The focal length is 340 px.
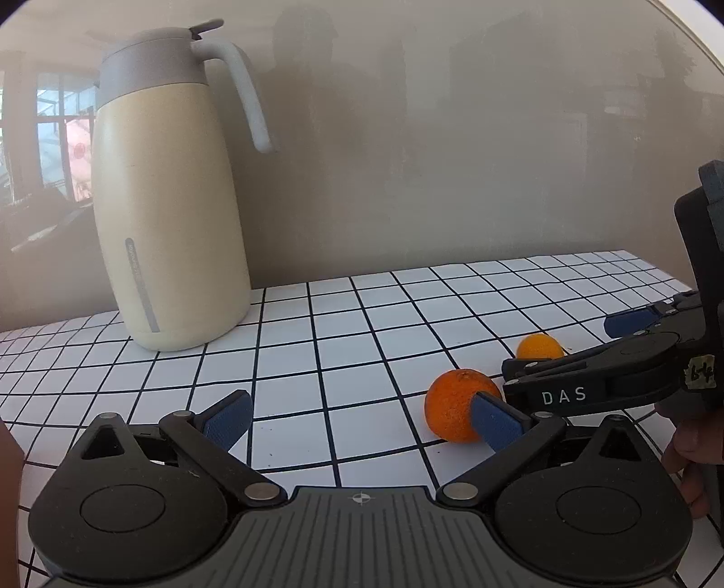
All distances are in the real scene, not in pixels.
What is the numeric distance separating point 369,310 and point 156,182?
21.3cm

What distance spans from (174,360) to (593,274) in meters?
0.48

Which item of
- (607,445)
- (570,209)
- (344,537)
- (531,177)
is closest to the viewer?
(344,537)

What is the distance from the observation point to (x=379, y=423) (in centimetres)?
19.2

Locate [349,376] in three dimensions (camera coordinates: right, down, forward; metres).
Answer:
(-0.009, 0.044, 0.231)

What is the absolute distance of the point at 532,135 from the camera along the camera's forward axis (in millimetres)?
358

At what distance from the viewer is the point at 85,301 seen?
13.59 inches

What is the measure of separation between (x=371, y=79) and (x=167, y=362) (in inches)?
13.63

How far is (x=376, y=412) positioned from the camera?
19.9 centimetres

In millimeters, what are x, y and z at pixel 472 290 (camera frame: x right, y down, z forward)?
(114, -23, 337)

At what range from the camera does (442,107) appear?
12.97 inches

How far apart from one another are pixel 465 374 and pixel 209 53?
0.29 metres

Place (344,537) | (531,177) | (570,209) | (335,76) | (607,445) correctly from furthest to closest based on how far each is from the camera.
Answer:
(570,209), (531,177), (335,76), (607,445), (344,537)

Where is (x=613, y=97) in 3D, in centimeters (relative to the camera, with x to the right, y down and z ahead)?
(39.6, -34.0, 33.5)

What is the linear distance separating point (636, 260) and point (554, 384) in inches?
18.12

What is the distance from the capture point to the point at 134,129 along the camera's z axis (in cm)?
17.8

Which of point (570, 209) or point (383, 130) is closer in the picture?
point (383, 130)

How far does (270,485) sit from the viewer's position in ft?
0.21

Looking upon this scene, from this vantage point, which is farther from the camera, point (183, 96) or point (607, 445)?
point (183, 96)

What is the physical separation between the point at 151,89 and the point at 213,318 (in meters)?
0.20

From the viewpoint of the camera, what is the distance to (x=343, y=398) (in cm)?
21.2

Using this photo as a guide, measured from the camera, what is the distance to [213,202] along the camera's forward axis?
23.8 centimetres
